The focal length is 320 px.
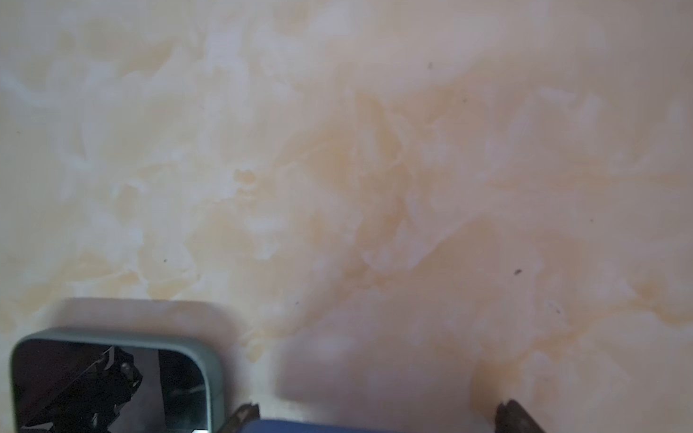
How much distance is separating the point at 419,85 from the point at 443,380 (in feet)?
0.281

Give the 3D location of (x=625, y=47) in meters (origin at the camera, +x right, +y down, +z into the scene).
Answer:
(0.078, -0.044, 0.085)

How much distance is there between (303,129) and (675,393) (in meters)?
0.135

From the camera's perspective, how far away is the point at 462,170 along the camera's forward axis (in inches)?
3.69

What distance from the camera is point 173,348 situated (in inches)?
3.93

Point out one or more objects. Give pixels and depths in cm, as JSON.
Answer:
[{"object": "grey-green phone", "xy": [114, 427], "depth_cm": 10.5}]

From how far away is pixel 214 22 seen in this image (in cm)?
10.8

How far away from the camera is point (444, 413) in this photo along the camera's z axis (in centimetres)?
9.5

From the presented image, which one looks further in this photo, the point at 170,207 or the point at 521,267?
the point at 170,207

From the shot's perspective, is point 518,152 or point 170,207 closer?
point 518,152

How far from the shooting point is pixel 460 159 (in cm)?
9.4

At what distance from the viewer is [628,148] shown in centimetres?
8.5

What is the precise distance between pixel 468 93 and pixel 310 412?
0.350 feet

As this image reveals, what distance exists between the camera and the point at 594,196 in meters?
0.087

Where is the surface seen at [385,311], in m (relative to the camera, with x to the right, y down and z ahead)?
(0.013, 0.028, 0.098)

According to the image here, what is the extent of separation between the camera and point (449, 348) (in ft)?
0.309

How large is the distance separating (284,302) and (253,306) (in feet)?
0.035
